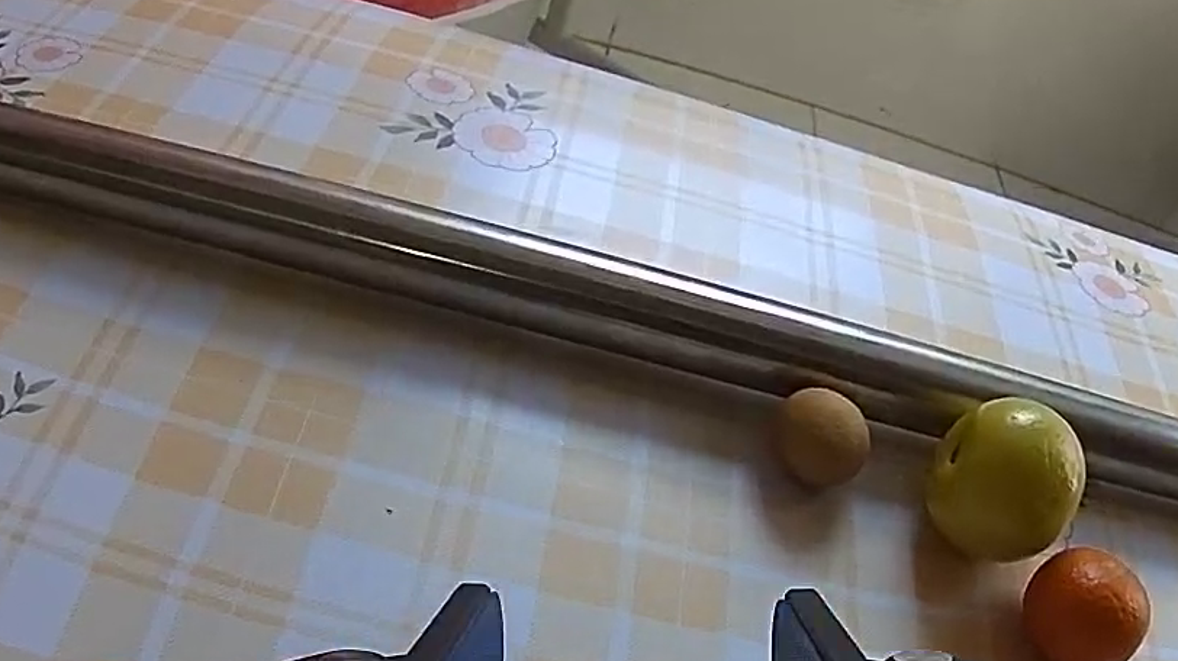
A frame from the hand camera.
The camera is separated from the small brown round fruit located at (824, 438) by 30.1cm.
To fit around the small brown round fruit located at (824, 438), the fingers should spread 2.7cm.
